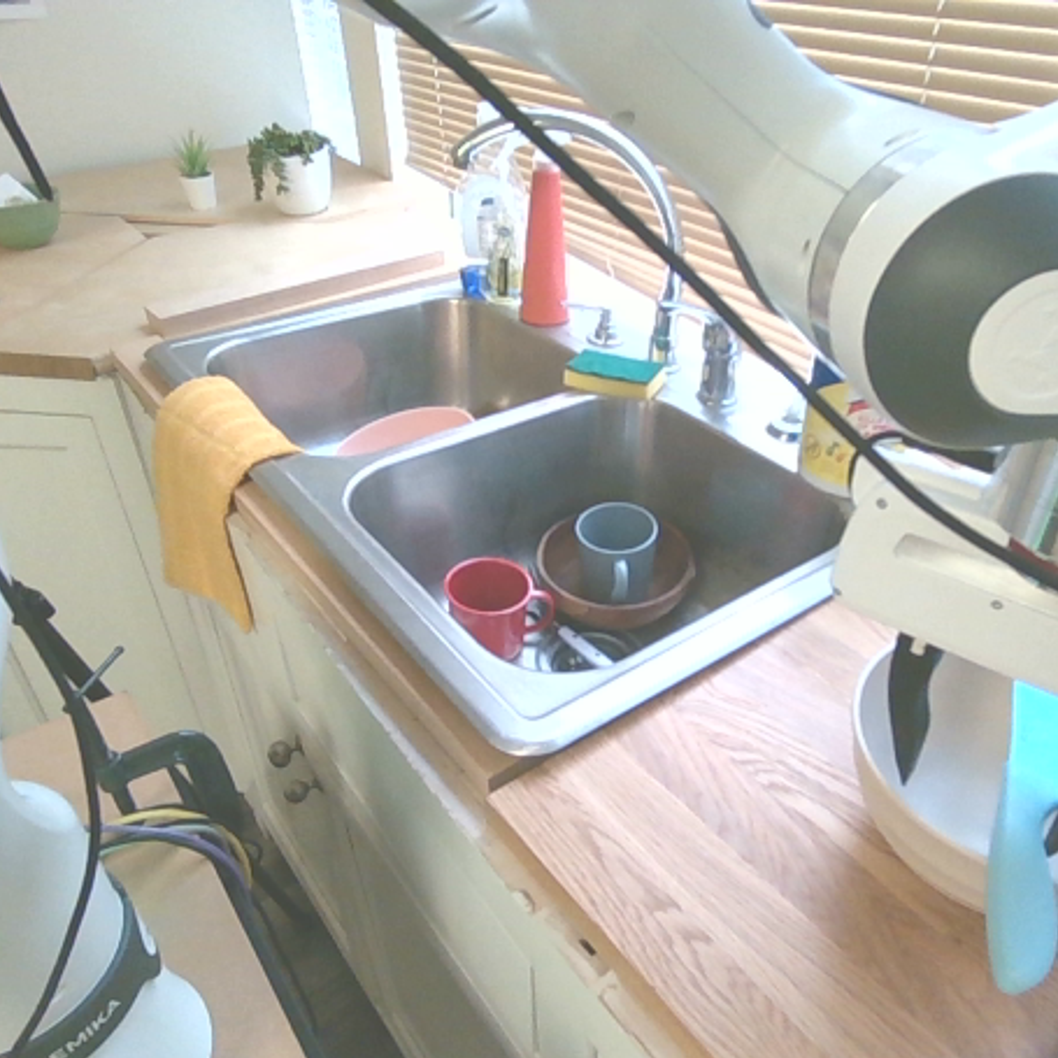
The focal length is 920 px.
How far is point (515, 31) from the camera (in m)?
0.281
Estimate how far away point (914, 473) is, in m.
0.408
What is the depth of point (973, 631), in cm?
40.9
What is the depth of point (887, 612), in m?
0.433
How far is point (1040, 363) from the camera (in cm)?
26.9
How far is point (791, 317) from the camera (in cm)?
34.8
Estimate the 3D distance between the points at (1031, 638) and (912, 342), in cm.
18.4
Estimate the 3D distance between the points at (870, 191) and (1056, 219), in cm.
5.8
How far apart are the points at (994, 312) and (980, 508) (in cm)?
14.5
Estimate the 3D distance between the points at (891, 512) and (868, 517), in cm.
1.1
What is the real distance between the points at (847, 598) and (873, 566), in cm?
2.4
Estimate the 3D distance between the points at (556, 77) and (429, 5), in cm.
9.6
